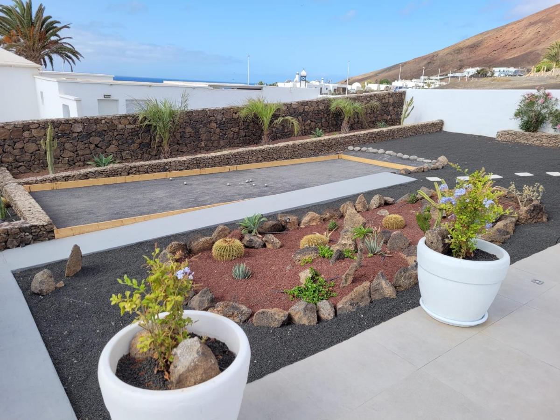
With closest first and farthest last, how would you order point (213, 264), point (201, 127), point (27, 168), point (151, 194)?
1. point (213, 264)
2. point (151, 194)
3. point (27, 168)
4. point (201, 127)

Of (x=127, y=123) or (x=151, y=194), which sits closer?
(x=151, y=194)

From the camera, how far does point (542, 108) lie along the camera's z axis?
1304 centimetres

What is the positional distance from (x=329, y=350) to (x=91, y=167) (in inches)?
361

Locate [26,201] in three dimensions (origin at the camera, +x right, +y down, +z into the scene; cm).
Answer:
(-455, -15, 711)

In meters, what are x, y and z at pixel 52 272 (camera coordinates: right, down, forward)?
(-2.76, 0.76, 4.82)

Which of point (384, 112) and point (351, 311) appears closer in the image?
point (351, 311)

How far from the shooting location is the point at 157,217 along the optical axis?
7086mm

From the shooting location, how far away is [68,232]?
622 centimetres

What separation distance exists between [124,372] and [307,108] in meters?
13.5

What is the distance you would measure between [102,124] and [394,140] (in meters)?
9.85

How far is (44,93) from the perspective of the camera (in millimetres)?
17875

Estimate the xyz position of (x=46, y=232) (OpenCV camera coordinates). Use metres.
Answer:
(-3.54, 0.34, 6.01)

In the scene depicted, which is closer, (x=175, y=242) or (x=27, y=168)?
(x=175, y=242)

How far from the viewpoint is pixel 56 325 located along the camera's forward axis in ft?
12.2

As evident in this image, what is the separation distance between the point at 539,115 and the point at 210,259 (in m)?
13.0

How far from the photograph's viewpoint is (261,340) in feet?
10.7

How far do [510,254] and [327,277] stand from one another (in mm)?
2303

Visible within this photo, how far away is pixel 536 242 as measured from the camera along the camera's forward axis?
5.09 m

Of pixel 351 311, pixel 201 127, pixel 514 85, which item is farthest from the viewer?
pixel 514 85

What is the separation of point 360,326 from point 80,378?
7.35 ft

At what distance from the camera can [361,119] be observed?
52.3 feet

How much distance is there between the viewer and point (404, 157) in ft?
38.2
